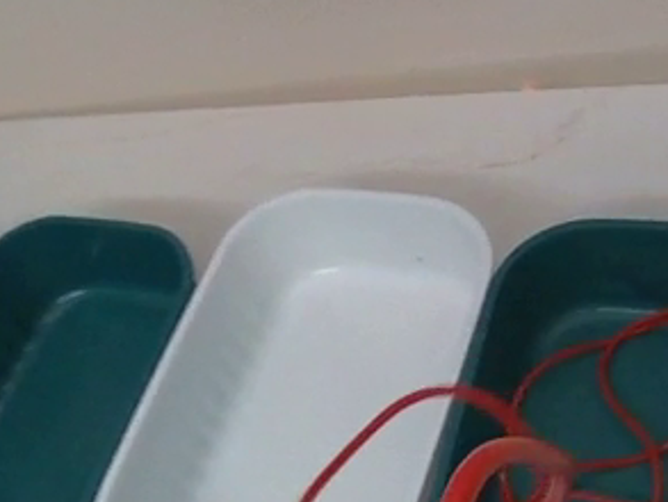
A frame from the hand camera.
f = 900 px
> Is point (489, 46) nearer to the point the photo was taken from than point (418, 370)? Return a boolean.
False
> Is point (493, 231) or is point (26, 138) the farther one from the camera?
Point (26, 138)
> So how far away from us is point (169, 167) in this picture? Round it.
Roughly 27 in
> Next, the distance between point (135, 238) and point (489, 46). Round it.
Roughly 10 in
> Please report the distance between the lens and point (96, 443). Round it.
Roughly 22 in
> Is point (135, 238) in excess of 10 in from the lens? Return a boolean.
True
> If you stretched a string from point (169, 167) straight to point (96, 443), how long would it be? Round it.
Roughly 9 in
